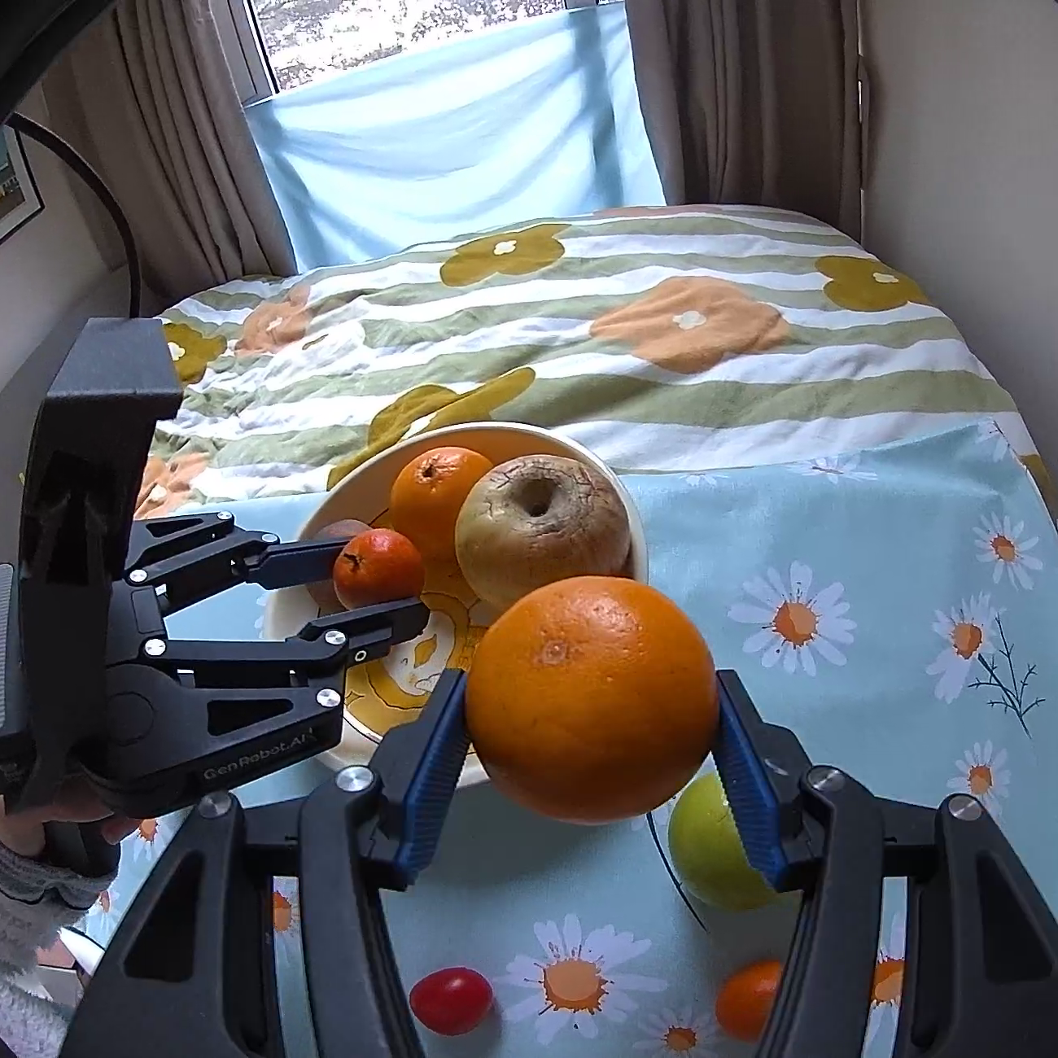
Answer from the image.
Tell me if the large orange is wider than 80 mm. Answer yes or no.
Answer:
no
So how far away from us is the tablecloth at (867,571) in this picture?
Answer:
228 mm
